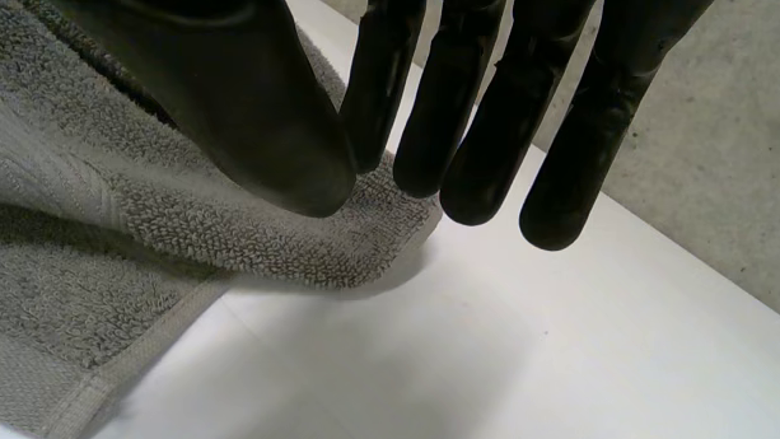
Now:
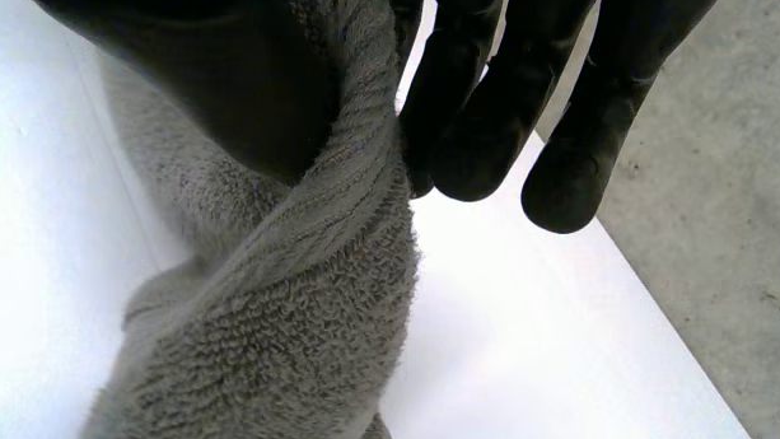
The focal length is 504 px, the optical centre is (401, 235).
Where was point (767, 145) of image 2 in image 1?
[761, 70]
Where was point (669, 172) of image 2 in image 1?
[671, 128]
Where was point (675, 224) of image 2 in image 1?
[695, 177]
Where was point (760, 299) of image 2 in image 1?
out of view
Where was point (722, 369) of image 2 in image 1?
out of view
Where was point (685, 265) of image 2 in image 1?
[720, 214]
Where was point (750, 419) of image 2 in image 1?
out of view
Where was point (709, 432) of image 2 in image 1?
out of view
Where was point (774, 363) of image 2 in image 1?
out of view
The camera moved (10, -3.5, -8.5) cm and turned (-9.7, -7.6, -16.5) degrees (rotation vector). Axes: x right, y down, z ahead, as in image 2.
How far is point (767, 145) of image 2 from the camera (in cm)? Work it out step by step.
In image 1: (761, 70)
Lens distortion: small
Corrected for the turn = (761, 70) rotated by (9.7, 7.6, 16.5) degrees = (953, 87)
Shift in x = 953 − 767 = 186 px
Pixels from centre = 953 − 401 = 552 px
Depth = (focal length × move right − pixels from centre × move ahead) ÷ shift = (504 × 10 − 552 × (-8.5)) ÷ 186 = (5040 − (-4692)) ÷ 186 = 9732 ÷ 186 = 52.3 cm
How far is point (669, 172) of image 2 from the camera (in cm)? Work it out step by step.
In image 1: (671, 128)
Lens distortion: small
Corrected for the turn = (671, 128) rotated by (9.7, 7.6, 16.5) degrees = (813, 126)
Shift in x = 813 − 669 = 144 px
Pixels from centre = 813 − 401 = 412 px
Depth = (focal length × move right − pixels from centre × move ahead) ÷ shift = (504 × 10 − 412 × (-8.5)) ÷ 144 = (5040 − (-3502)) ÷ 144 = 8542 ÷ 144 = 59.3 cm
